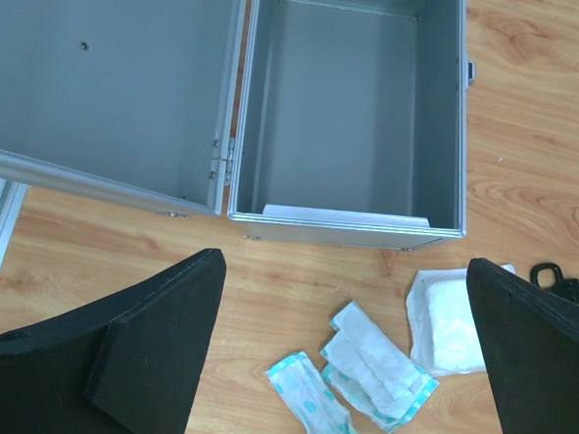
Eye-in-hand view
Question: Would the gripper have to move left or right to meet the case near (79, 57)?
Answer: Left

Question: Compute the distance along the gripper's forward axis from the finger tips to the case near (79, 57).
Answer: Approximately 12 cm

